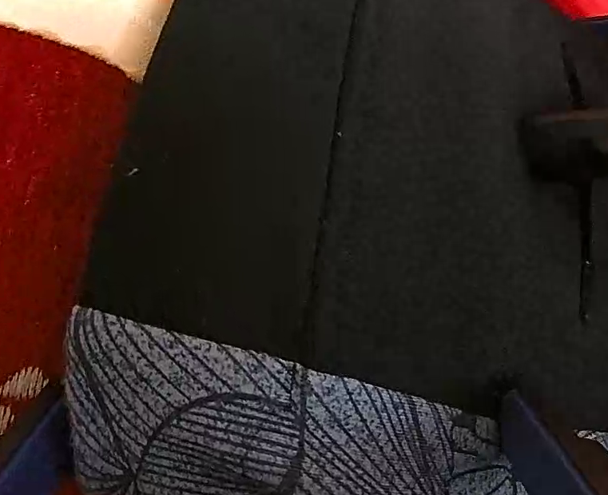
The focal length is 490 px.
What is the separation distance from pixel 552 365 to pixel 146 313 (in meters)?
0.107

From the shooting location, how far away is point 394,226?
121mm

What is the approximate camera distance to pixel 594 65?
14.7cm

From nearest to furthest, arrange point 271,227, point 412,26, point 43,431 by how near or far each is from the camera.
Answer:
1. point 43,431
2. point 271,227
3. point 412,26

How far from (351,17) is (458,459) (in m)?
0.123

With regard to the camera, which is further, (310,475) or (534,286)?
(534,286)

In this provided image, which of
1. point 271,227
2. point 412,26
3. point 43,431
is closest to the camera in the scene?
point 43,431

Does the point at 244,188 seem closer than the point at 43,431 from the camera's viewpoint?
No

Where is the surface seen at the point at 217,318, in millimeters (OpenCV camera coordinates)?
(-18, 15, 104)

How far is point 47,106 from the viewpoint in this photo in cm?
11.1

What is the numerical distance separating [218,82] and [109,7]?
4.7 centimetres

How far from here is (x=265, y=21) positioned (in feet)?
0.410

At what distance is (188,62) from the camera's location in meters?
0.118

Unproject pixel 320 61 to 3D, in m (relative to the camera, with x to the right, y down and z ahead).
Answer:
(0.005, -0.050, 0.126)

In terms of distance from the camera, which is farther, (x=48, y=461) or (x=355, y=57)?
(x=355, y=57)

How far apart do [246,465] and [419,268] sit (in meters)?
0.062

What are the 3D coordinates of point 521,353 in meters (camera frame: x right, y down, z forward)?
(0.059, 0.029, 0.122)

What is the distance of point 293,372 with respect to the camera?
106mm

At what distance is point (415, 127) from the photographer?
128 mm

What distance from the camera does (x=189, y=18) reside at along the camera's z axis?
4.77 inches

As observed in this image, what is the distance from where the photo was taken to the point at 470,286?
0.404 ft

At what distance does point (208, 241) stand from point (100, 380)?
0.128 ft

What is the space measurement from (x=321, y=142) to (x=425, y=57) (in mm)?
44
